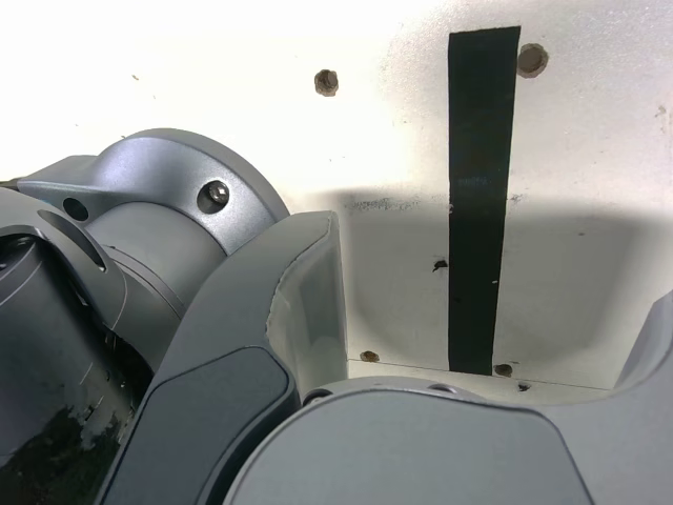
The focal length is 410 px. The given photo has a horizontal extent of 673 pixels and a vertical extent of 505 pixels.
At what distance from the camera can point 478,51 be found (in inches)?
4.85

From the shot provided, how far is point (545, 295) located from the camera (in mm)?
164

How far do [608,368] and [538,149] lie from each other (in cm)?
10.7

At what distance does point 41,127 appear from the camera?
7.34 inches

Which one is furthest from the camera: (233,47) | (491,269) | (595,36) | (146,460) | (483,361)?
(483,361)

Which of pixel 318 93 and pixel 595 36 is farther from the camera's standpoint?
pixel 318 93

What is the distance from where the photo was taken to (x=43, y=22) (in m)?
0.16

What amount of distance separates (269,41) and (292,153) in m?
0.04

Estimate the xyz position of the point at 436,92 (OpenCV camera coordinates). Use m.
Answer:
(0.034, -0.052, 0.133)

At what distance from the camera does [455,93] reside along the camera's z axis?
0.13m

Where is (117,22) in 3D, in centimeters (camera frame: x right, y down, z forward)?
(-7.9, -8.4, 14.9)

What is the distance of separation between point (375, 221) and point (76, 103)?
0.450ft

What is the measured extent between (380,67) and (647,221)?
10.4 cm

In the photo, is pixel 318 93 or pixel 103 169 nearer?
pixel 318 93

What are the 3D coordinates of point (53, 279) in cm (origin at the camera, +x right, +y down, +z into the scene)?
(-6.7, 0.6, 9.7)

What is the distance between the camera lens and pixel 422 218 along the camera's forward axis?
160 millimetres

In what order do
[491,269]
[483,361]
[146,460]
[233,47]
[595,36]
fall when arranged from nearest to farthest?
[146,460] → [595,36] → [233,47] → [491,269] → [483,361]

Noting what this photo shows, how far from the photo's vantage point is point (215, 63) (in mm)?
147

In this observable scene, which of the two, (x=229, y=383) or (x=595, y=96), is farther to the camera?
(x=595, y=96)

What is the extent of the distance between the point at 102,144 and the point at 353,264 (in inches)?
4.90

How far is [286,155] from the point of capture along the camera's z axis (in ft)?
0.53

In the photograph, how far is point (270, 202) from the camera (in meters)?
0.17

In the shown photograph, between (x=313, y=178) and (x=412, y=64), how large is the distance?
0.06m
